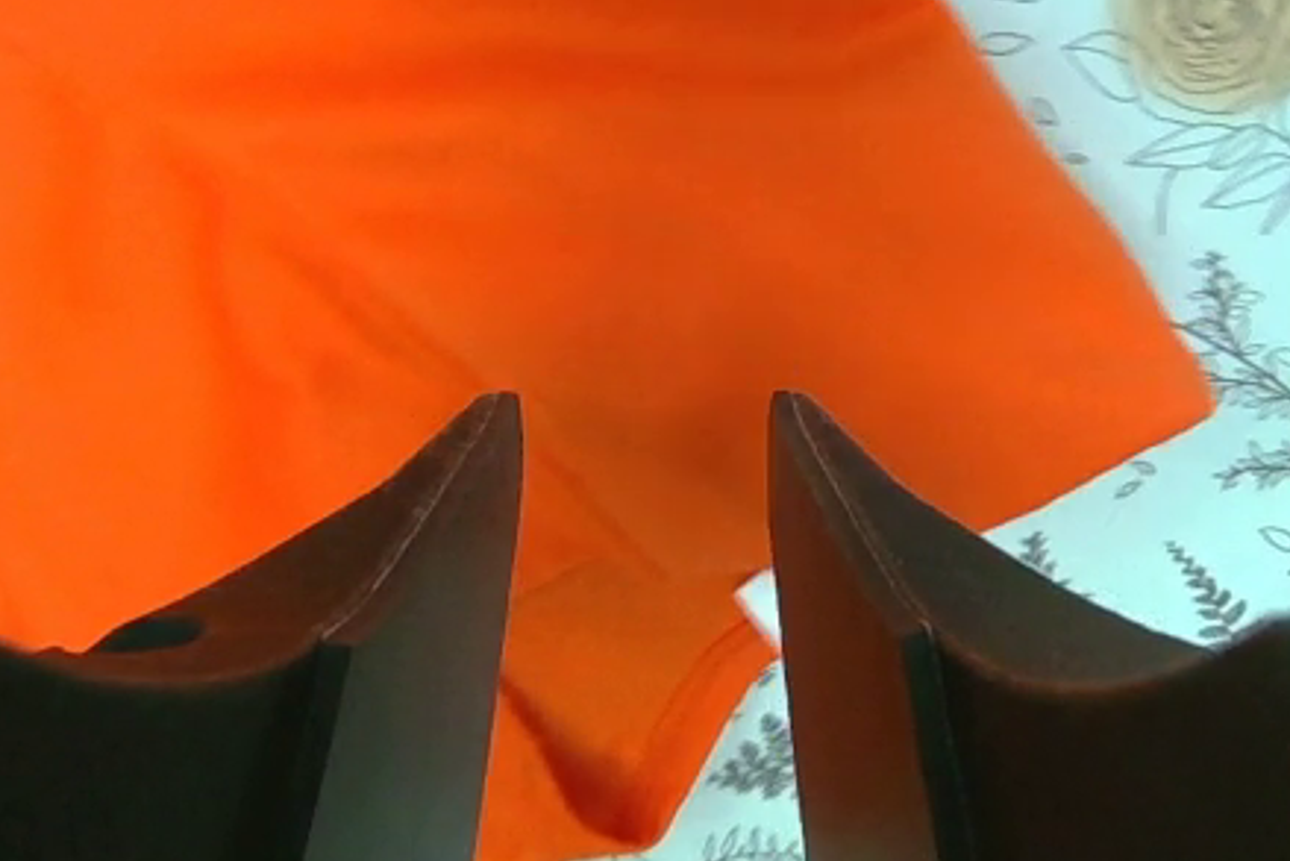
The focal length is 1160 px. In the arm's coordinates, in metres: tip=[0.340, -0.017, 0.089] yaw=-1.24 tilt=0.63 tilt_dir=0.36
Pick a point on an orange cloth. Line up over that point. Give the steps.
Orange cloth: at (283, 24)
Going straight down, the gripper lands at: (654, 299)
Offset right in the image ~ -0.065 m
Offset up in the image ~ 0.048 m
Image right, in the arm's axes = (cos(yaw), sin(yaw)) = (cos(-1.24), sin(-1.24)) = (0.325, -0.946)
Image up, in the arm's axes = (-sin(yaw), cos(yaw)) = (0.946, 0.325)
Move = offset right * image right + offset up * image up = -0.065 * (0.325, -0.946) + 0.048 * (0.946, 0.325) = (0.024, 0.077) m
New position = tip + move = (0.340, -0.017) + (0.024, 0.077) = (0.364, 0.060) m
Distance to move = sqrt(0.024**2 + 0.077**2) = 0.081 m
Lined up before the move (within 0.02 m)? 0.081 >= 0.02, so no
